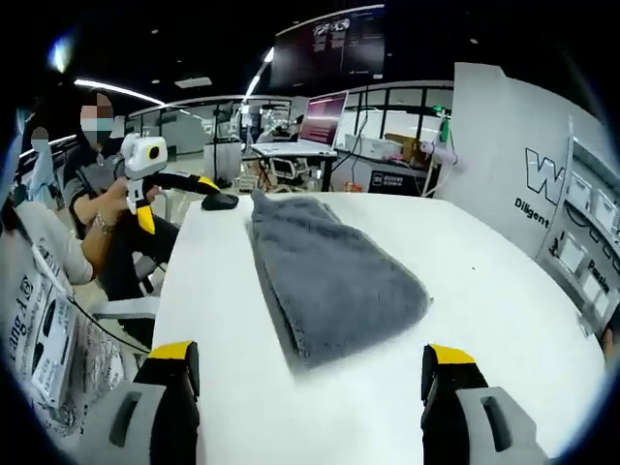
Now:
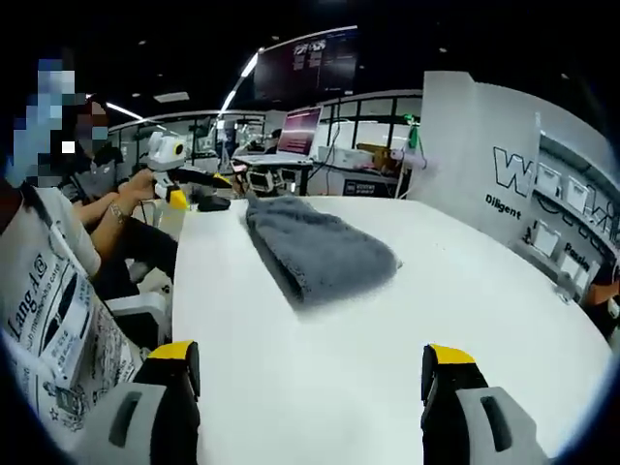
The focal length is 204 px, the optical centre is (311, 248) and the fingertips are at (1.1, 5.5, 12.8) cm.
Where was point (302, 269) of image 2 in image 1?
[303, 322]
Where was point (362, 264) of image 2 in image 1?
[383, 308]
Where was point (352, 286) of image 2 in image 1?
[366, 339]
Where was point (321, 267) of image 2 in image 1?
[328, 315]
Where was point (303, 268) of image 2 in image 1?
[305, 320]
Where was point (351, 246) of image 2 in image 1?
[371, 279]
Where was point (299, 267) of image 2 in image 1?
[300, 319]
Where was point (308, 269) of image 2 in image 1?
[311, 321]
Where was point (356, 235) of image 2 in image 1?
[379, 261]
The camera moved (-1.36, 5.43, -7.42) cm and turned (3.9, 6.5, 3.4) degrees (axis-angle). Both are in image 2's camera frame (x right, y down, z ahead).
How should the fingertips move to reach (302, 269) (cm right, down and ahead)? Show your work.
In image 1: (303, 322)
Lens distortion: small
Corrected for the turn = (303, 322) rotated by (-3.9, -6.5, -3.4) degrees = (284, 340)
Shift in y = 340 − 269 = 71 px
Pixels from centre = 340 − 248 = 92 px
Depth = (focal length × move down − pixels from centre × move ahead) ÷ shift = (204 × 5.43 − 92 × (-7.42)) ÷ 71 = (1107.72 − (-682.64)) ÷ 71 = 1790.36 ÷ 71 = 25.2 cm
Right of the camera = (x − centre x) × depth ÷ focal length = (302 − 311) × 25.2 ÷ 204 = -1.1 cm
Down from the camera = (y − centre y) × depth ÷ focal length = (269 − 248) × 25.2 ÷ 204 = 2.6 cm
Offset = (right, down, depth) − fingertips = (-1.1, 2.6, 25.2) − (1.1, 5.5, 12.8) = (-2.2, -2.9, 12.4) cm
Would closing now pinch that exact spot? no
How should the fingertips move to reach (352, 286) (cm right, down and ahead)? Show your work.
In image 1: (366, 339)
Lens distortion: too large to triangulate
Depth ≈ 26.8 cm
Right of the camera ≈ 5.5 cm
Down from the camera ≈ 5.1 cm
Offset = (right, down, depth) − fingertips = (5.5, 5.1, 26.8) − (1.1, 5.5, 12.8) = (4.4, -0.4, 14.0) cm
Would closing now pinch that exact spot? no
